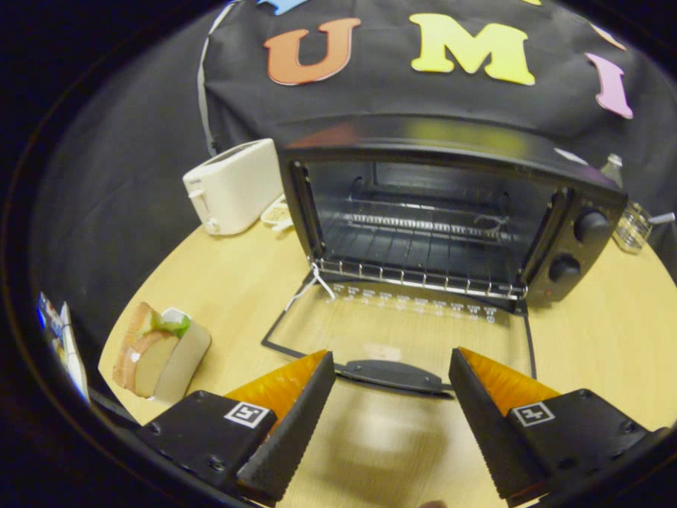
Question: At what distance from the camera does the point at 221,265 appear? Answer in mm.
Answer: 399 mm.

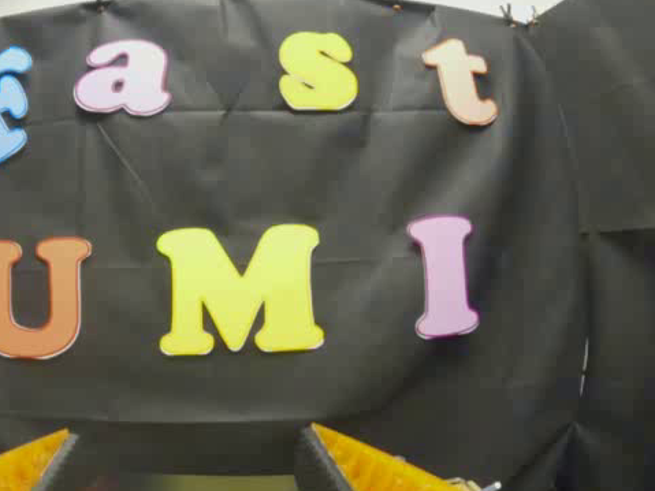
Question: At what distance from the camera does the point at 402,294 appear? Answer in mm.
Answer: 953 mm.

